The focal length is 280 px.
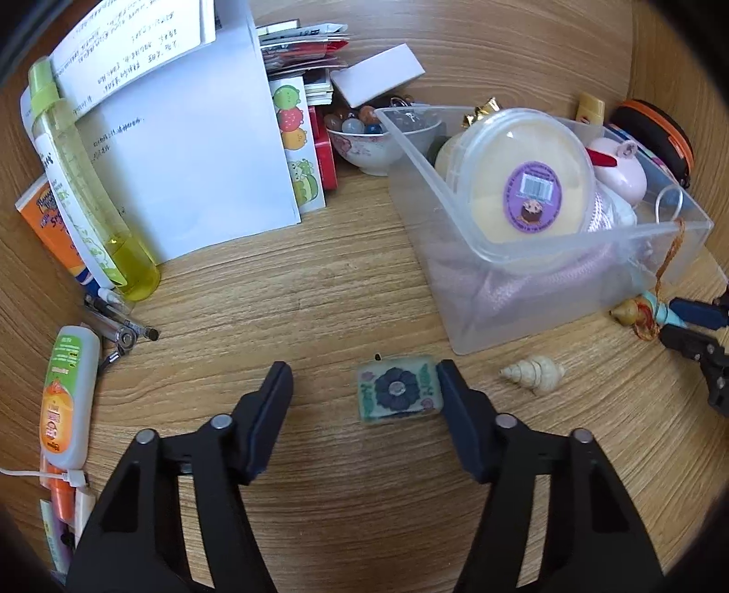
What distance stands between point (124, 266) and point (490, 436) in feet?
0.79

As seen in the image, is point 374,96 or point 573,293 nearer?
point 573,293

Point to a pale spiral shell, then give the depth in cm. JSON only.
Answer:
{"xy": [535, 373], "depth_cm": 10.7}

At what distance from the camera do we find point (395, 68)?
0.557 feet

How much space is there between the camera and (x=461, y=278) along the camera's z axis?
9.7 cm

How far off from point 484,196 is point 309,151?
5.39 inches

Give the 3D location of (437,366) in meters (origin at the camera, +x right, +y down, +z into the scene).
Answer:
(0.031, 0.030, 0.114)

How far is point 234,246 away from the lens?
20.0 centimetres

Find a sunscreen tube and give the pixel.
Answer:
(69, 392)

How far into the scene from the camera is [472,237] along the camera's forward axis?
0.247ft

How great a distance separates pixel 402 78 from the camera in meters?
0.18

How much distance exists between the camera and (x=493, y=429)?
0.239ft

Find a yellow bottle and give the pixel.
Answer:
(91, 191)

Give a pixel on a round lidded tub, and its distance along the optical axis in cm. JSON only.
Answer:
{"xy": [524, 183], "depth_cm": 8.7}

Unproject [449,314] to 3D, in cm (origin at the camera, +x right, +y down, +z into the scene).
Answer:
(3.9, 0.9, 12.6)

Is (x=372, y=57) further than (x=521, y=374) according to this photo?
Yes

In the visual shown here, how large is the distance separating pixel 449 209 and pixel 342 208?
145mm

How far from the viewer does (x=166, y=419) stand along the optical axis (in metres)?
0.12

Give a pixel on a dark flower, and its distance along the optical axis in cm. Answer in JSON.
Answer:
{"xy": [399, 390], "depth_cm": 11.0}

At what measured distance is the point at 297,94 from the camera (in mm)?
145

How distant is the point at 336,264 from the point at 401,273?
0.04 metres

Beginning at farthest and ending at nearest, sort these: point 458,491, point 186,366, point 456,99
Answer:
point 456,99
point 186,366
point 458,491
